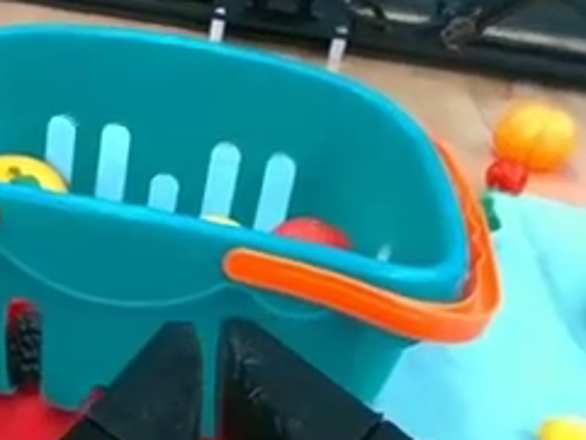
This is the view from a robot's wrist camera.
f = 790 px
Q: How far back from the lens is the surface at (521, 392), in cm?
A: 35.9 centimeters
Q: How far away from the viewer does the surface at (385, 239) sit, in cm?
A: 33.5 centimeters
Q: Kindly provide the distance between the surface at (497, 416) and the surface at (147, 195). Report lengths in cm.
A: 18.3 centimeters
Q: closer to camera: the surface at (198, 244) or the surface at (497, 416)?
A: the surface at (198, 244)
Q: checking depth order, the surface at (329, 343) or the surface at (147, 195) nearer the camera?
A: the surface at (329, 343)
